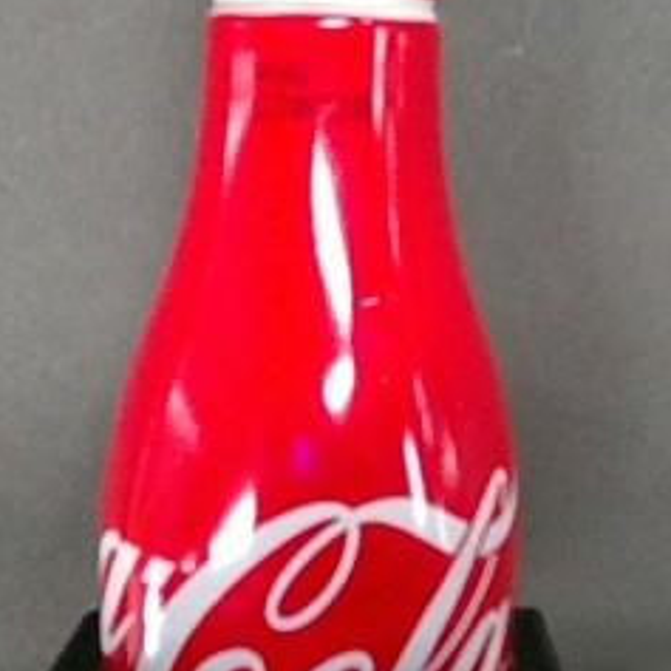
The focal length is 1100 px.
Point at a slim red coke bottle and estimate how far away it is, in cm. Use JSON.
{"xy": [312, 479], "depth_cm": 10.6}
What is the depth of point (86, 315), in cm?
16.1
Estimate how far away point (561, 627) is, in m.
0.168
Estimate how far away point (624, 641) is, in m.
0.169
